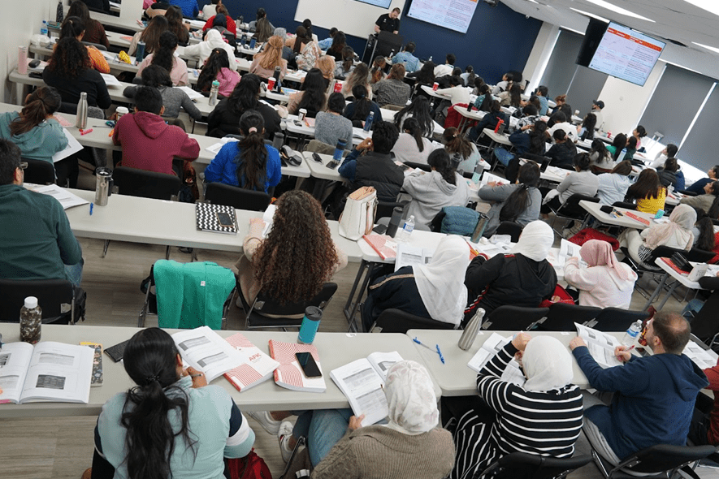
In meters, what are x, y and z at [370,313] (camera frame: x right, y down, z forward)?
(0.07, 0.50, 3.63)

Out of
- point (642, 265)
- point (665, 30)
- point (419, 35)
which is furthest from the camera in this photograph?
point (419, 35)

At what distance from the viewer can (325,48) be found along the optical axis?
11546 mm

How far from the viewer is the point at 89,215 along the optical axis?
3.29 metres

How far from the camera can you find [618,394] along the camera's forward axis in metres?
3.14

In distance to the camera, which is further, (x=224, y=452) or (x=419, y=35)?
(x=419, y=35)

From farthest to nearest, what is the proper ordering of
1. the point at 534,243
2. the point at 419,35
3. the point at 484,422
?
the point at 419,35
the point at 534,243
the point at 484,422

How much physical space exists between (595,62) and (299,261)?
10.1 m

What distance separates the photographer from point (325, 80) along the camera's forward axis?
22.6ft

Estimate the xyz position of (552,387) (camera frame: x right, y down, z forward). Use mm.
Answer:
(922, 707, 2557)

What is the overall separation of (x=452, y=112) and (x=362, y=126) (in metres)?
3.92

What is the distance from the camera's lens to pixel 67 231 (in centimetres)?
271

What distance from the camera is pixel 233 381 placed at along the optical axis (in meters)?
2.32

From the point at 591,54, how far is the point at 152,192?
10.0 meters

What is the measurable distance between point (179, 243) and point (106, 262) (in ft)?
4.08

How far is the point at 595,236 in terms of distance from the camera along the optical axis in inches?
239

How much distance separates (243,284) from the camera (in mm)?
3342

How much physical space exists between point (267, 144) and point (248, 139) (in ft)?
2.10

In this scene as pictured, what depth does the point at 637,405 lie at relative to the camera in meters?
2.97

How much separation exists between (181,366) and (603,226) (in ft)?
21.8

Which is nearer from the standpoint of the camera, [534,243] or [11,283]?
[11,283]

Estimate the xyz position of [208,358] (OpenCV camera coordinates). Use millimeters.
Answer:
(-676, 533, 2392)

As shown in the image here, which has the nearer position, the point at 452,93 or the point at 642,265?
the point at 642,265
